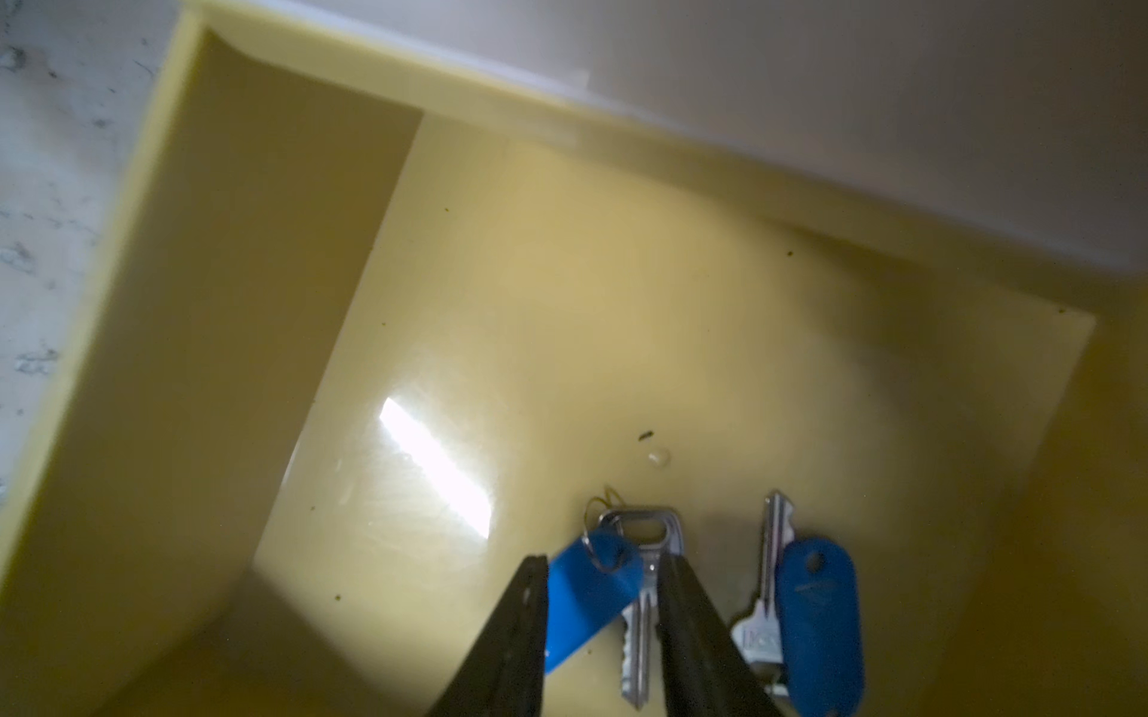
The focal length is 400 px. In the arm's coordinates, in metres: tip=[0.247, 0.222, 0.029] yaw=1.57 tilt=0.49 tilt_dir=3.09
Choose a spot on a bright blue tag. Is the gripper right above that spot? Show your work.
Bright blue tag: at (589, 584)
Going straight down, the gripper lands at: (592, 552)
Error right in the image ≈ -0.001 m
Error up in the image ≈ -0.008 m
Image right, in the arm's axes = (cos(yaw), sin(yaw)) = (cos(1.57), sin(1.57)) = (0.001, 1.000)
Image up, in the arm's axes = (-sin(yaw), cos(yaw)) = (-1.000, 0.001)
Move = error right · image right + error up · image up = -0.001 · (0.001, 1.000) + (-0.008) · (-1.000, 0.001) = (0.008, -0.001) m
Goal = tip + move = (0.247, 0.222) + (0.008, -0.001) = (0.255, 0.221) m
Length of the move = √(0.008² + (-0.001)²) = 0.008 m
Lined up (within 0.02 m)? 0.008 < 0.02, so yes
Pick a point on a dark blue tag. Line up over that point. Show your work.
Dark blue tag: at (820, 621)
Going straight down, the gripper lands at: (592, 552)
Error right in the image ≈ 0.063 m
Error up in the image ≈ -0.019 m
Image right, in the arm's axes = (cos(yaw), sin(yaw)) = (cos(1.57), sin(1.57)) = (0.001, 1.000)
Image up, in the arm's axes = (-sin(yaw), cos(yaw)) = (-1.000, 0.001)
Move = error right · image right + error up · image up = 0.063 · (0.001, 1.000) + (-0.019) · (-1.000, 0.001) = (0.019, 0.063) m
Goal = tip + move = (0.247, 0.222) + (0.019, 0.063) = (0.266, 0.285) m
Length of the move = √(0.019² + 0.063²) = 0.066 m
Lined up before moving (within 0.02 m)? 0.066 ≥ 0.02, so no
